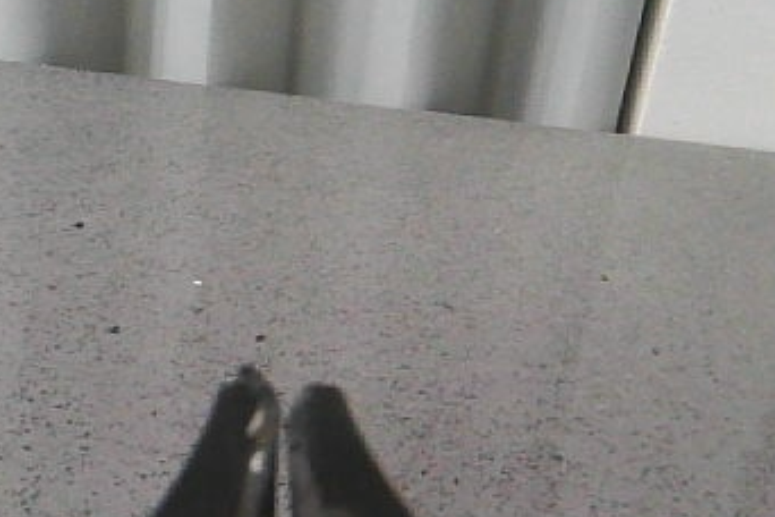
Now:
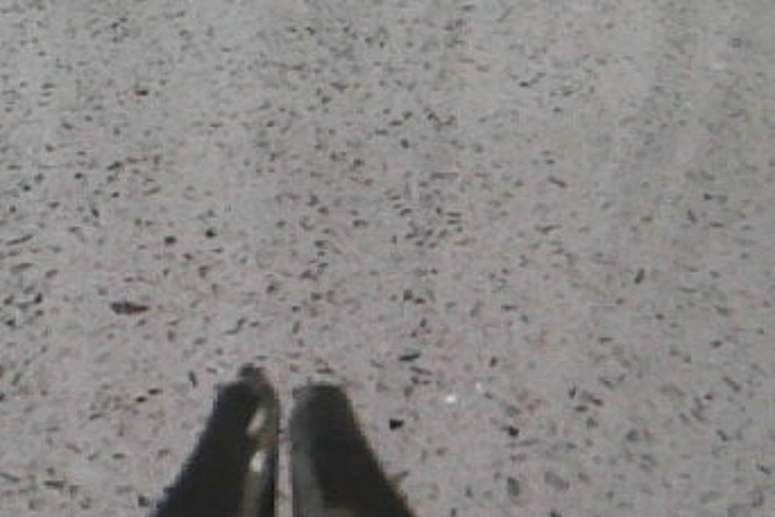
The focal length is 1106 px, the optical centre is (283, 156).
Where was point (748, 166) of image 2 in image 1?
out of view
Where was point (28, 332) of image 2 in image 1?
out of view
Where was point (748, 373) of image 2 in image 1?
out of view
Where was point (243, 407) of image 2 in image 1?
on the gripper
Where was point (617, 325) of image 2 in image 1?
out of view
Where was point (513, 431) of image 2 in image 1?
out of view
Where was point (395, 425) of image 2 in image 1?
out of view
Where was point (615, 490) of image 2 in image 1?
out of view
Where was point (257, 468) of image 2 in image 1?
on the gripper
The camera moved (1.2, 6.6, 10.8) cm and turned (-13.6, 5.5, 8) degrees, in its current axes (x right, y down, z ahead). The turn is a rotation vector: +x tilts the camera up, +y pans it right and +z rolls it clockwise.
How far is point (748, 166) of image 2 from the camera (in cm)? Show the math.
Match in image 1: out of view, so can't triangulate
Estimated depth ≈ 22.5 cm
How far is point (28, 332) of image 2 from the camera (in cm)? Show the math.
Match in image 1: out of view, so can't triangulate
Estimated depth ≈ 18.4 cm
